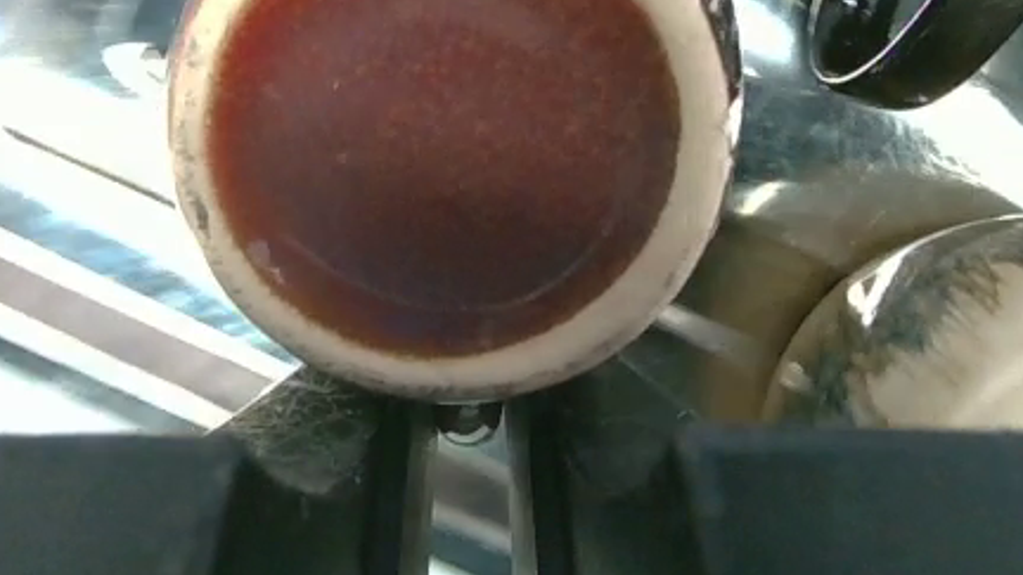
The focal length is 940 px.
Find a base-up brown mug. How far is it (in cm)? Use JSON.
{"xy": [458, 55], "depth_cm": 6.7}
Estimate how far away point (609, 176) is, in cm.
7.0
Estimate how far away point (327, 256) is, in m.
0.072
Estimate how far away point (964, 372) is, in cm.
12.7
